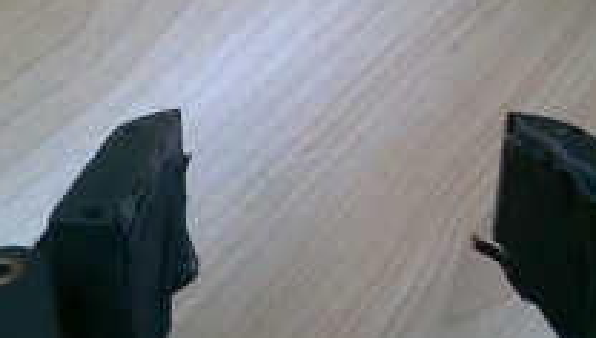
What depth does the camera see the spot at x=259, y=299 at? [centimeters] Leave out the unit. 15.8
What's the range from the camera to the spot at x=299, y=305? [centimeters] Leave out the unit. 15.9
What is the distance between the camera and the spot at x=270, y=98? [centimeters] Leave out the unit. 17.6
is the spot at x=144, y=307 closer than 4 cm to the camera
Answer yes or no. No.
